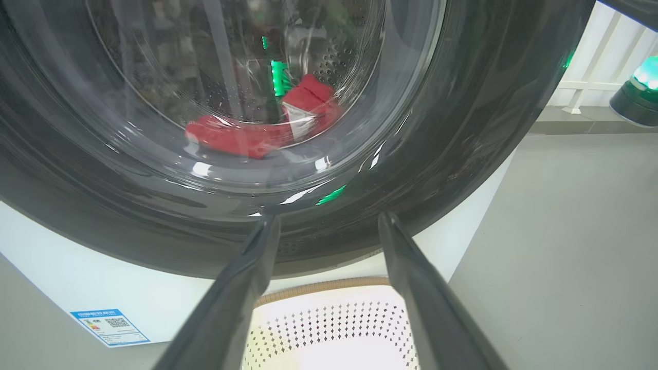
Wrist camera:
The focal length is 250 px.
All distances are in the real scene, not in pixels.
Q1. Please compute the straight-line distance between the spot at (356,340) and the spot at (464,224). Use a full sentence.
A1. Taking depth into account, the spot at (356,340) and the spot at (464,224) are 26.9 cm apart.

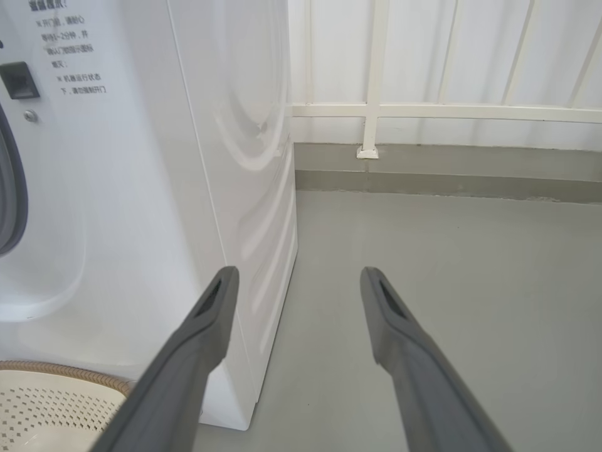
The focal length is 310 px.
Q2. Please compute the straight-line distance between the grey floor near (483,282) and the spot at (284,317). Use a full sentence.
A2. Taking depth into account, the grey floor near (483,282) and the spot at (284,317) are 40.6 cm apart.

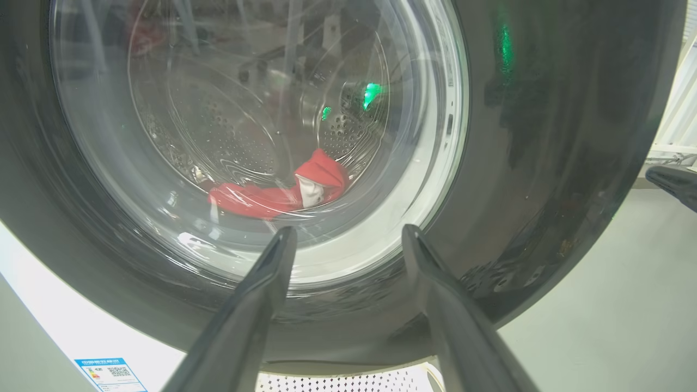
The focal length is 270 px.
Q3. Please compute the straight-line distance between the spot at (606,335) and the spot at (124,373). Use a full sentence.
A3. Taking depth into account, the spot at (606,335) and the spot at (124,373) are 92.5 cm apart.

